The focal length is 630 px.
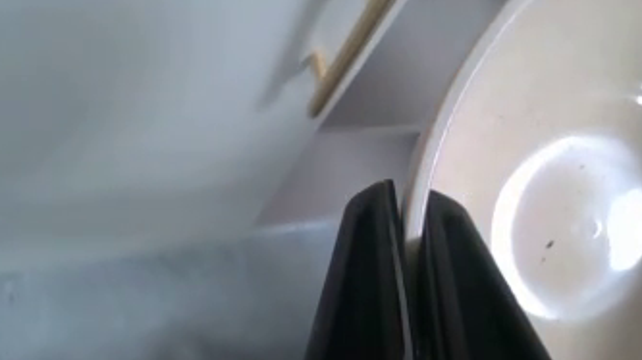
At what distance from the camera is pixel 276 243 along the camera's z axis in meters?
0.955

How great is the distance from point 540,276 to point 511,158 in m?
0.035

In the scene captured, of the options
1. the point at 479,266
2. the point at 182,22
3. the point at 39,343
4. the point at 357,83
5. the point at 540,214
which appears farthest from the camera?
the point at 39,343

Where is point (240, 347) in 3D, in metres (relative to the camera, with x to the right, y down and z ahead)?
(-0.114, 0.240, 0.886)

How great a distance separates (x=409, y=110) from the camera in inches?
24.05

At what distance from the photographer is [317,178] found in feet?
2.824

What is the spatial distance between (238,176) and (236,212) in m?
0.132

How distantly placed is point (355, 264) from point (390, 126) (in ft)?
1.691

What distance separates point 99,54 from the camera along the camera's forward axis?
0.348 m

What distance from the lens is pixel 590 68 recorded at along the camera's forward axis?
0.149 m

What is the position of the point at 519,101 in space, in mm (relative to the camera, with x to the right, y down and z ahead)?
(46, -18, 145)

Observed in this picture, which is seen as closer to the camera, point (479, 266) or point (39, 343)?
point (479, 266)

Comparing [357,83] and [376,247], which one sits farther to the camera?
[357,83]

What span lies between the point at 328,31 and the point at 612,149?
23.9 cm

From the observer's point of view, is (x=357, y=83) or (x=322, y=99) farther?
(x=357, y=83)

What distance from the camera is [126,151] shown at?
0.482m

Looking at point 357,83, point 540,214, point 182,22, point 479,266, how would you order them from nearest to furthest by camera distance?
point 479,266, point 540,214, point 182,22, point 357,83

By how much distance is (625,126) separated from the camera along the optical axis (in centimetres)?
16.2

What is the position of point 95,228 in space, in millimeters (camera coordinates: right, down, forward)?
(-229, 50, 653)

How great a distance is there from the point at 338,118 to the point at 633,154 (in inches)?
16.73

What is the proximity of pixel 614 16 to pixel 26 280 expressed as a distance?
0.844 m

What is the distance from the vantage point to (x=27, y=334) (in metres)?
0.810

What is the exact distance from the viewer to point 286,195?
0.842 meters
